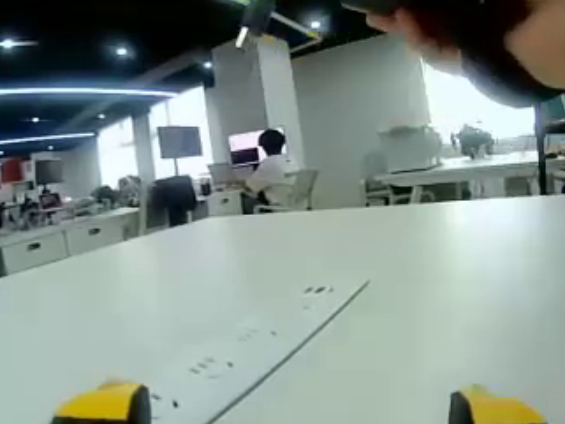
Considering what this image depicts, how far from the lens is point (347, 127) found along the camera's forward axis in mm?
5181

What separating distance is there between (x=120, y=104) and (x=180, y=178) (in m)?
4.02

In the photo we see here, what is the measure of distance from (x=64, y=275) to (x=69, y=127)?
597.7cm

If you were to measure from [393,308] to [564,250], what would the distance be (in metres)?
0.20

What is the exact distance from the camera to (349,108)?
511.2 centimetres

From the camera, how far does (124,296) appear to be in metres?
0.36

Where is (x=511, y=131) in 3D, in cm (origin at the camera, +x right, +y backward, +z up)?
(270.5, -373.2, 96.2)

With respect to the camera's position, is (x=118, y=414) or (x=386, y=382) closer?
(x=118, y=414)

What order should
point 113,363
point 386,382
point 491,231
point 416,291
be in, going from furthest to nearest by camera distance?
1. point 491,231
2. point 416,291
3. point 113,363
4. point 386,382

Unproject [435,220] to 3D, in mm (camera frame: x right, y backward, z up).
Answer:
(233, -533, -13)

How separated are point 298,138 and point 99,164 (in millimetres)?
3374

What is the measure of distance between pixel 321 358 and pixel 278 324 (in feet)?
0.20

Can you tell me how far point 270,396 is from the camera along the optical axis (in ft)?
0.54

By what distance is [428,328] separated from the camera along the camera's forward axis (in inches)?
8.17

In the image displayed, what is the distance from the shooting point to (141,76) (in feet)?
16.93

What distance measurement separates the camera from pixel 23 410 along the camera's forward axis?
14.9cm

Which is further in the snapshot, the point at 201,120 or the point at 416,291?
the point at 201,120

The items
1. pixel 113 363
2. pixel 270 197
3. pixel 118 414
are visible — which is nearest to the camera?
pixel 118 414

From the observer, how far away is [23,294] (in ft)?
1.32

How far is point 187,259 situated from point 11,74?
16.155 ft

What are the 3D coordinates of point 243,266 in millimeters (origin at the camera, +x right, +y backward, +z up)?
(-45, -431, -64)

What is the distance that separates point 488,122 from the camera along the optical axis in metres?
3.92
